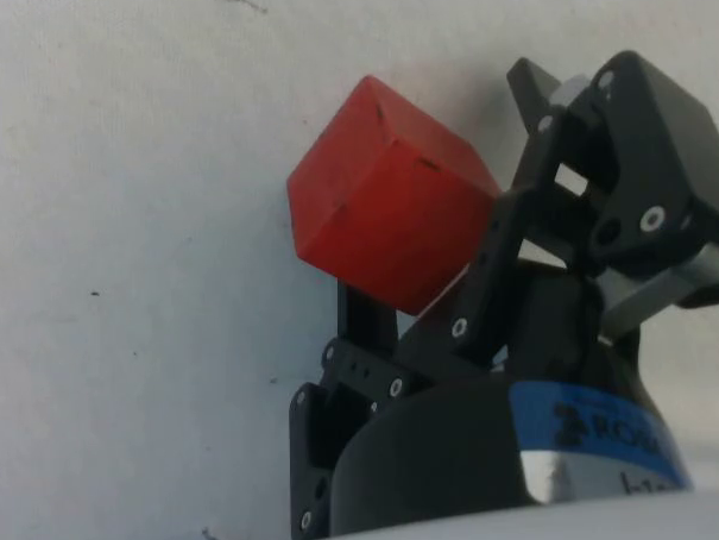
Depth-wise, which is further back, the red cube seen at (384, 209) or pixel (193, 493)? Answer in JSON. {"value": "pixel (193, 493)"}
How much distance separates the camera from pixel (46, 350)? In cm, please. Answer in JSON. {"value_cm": 28.5}
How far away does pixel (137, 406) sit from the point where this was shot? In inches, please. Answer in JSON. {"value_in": 12.2}
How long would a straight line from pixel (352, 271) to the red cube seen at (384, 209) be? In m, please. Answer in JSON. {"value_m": 0.023}
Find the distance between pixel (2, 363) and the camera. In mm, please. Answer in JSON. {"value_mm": 286}
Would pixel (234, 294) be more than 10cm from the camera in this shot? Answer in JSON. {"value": true}
